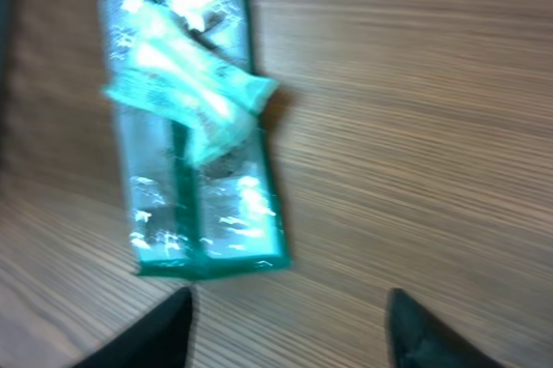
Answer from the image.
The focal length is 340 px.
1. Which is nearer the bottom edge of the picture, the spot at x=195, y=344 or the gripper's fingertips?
The spot at x=195, y=344
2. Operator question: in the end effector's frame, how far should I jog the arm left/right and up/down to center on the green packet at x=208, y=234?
Left 6.7 cm, down 7.8 cm
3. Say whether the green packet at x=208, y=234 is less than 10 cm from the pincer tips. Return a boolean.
False
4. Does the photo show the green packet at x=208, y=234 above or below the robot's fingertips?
Above
